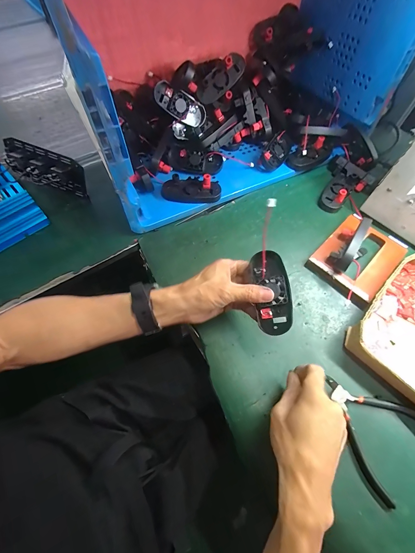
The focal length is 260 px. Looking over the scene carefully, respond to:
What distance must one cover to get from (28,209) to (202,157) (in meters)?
0.35

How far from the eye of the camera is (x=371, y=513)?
0.31 m

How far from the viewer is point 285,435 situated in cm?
27.6

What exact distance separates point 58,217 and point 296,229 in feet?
1.56

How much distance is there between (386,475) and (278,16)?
2.777 feet

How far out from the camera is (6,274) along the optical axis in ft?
1.57

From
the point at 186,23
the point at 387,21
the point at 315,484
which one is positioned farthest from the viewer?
the point at 186,23

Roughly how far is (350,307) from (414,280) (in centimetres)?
12.3

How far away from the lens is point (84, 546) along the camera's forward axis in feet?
0.89

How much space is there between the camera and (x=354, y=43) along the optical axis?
1.684 ft

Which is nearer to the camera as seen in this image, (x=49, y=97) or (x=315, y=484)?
(x=315, y=484)

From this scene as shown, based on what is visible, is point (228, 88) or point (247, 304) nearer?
point (247, 304)

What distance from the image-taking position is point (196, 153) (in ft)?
1.78

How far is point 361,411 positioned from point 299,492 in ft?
0.57

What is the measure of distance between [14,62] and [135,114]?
71.5 cm

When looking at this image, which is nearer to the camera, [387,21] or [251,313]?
[251,313]

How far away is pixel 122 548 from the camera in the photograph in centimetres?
31.6

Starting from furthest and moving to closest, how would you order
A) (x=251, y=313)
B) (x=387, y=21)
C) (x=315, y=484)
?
(x=387, y=21)
(x=251, y=313)
(x=315, y=484)

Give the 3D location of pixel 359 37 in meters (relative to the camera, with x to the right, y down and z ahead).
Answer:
(0.297, -0.467, 0.502)

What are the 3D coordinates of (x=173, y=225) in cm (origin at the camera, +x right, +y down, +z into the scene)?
(-6.7, -10.3, 51.5)

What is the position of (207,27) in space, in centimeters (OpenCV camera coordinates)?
(0.0, -50.3, 52.0)

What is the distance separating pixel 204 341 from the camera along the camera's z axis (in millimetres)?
410

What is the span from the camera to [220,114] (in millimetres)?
574
